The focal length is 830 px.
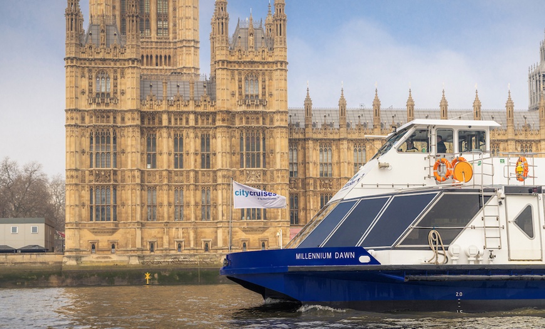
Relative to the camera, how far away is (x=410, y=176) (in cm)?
3209

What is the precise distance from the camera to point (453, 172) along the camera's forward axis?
1197 inches

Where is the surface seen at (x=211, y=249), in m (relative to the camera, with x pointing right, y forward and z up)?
(-5.47, 74.50, -7.61)

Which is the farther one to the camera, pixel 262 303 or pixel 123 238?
pixel 123 238

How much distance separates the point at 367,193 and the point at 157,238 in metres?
44.6

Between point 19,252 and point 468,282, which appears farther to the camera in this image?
point 19,252

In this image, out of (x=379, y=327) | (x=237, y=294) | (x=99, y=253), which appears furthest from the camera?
(x=99, y=253)

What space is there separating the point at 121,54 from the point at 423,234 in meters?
51.3

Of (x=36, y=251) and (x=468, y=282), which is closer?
(x=468, y=282)

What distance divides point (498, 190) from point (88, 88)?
167ft

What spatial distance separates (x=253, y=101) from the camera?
7594 centimetres

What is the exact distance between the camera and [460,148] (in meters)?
32.5

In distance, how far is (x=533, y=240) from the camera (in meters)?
30.1

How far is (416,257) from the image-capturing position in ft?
94.8

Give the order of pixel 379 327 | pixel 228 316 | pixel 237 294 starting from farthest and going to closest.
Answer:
1. pixel 237 294
2. pixel 228 316
3. pixel 379 327

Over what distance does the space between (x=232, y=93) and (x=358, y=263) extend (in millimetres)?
48744

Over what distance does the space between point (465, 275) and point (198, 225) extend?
157 feet

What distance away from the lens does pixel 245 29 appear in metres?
77.9

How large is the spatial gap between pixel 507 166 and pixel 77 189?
49203 millimetres

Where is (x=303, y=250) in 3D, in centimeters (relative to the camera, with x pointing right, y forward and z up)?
(110, 2945, -305)

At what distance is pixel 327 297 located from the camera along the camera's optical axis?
97.2ft

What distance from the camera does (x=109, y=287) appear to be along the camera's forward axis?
6375cm

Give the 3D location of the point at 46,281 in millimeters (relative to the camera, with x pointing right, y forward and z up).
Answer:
(-19104, 70125, -9856)
